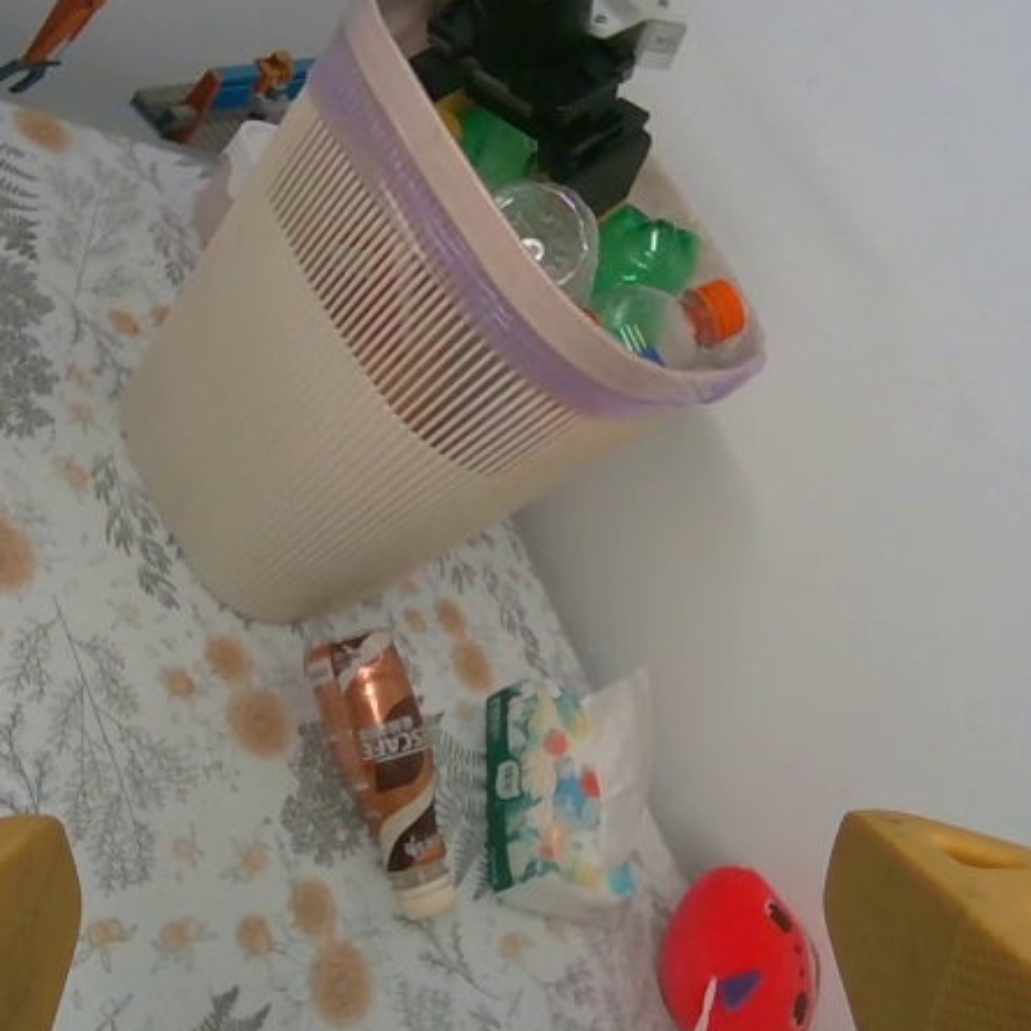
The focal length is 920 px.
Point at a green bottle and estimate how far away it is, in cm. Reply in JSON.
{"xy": [642, 251], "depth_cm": 52.2}
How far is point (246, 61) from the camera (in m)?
0.81
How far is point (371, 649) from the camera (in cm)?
53.3
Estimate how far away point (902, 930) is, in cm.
8.0
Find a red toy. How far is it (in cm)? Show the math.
Pixel: (740, 967)
Edge pixels: (663, 954), (816, 992)
Apparent size = sqrt((816 - 663)**2 + (992 - 954)**2) = 158 px
Physical size ~ 9.9 cm
Depth = focal length * physical size / apparent size = 920 * 9.9 / 158 = 57.6 cm
